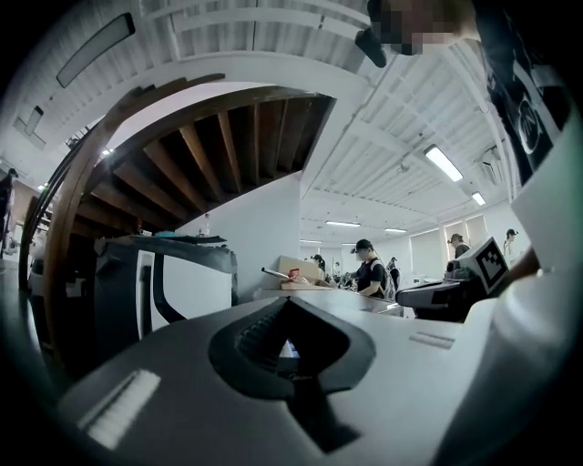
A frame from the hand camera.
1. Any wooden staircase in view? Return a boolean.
True
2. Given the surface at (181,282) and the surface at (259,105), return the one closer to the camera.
The surface at (181,282).
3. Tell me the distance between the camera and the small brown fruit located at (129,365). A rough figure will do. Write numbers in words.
Can't see any small brown fruit.
